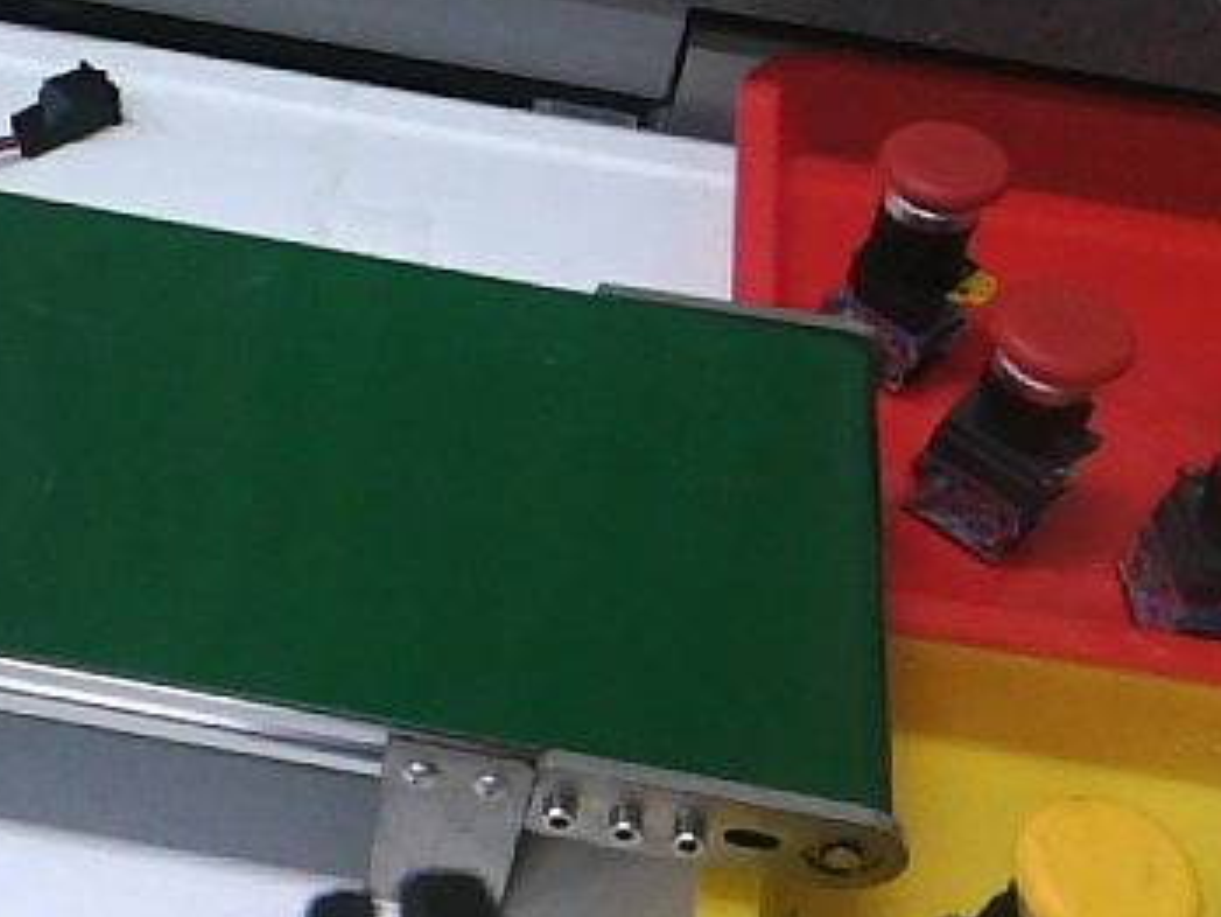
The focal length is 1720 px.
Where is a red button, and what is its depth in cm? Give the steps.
Location: (939, 166)
Edge pixels: (884, 152), (1006, 182)
Size in pixels = √((1006 - 884)² + (182 - 152)²) = 126 px
Real size ≈ 3.5 cm
Distance = focal length · real size / size in pixels = 1720 · 3.5 / 126 = 47.8 cm
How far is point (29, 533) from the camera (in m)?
0.399
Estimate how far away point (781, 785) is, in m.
0.371
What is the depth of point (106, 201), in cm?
58.2
